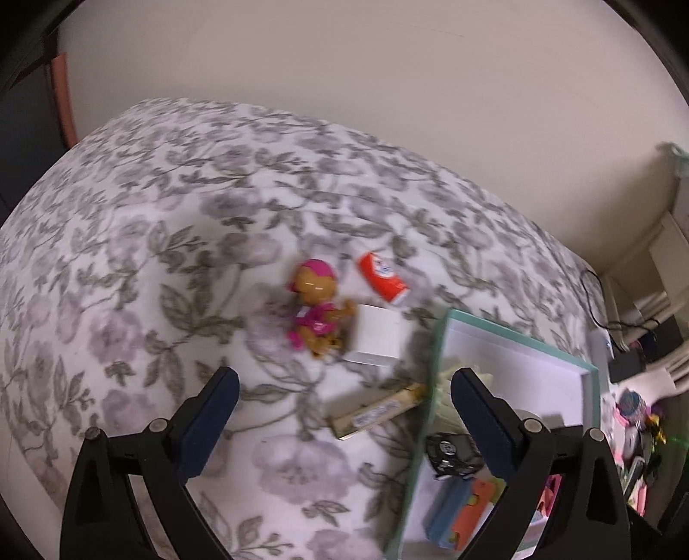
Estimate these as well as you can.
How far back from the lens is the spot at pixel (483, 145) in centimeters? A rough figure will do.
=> 38 centimetres.
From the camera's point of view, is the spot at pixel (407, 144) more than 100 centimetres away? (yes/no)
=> No.
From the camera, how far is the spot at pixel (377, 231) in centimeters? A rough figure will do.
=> 29 centimetres.
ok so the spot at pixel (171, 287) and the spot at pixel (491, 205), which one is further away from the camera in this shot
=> The spot at pixel (491, 205).
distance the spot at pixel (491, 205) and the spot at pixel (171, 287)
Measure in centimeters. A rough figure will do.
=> 48 centimetres.
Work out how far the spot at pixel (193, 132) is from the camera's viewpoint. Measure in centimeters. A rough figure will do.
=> 35 centimetres.
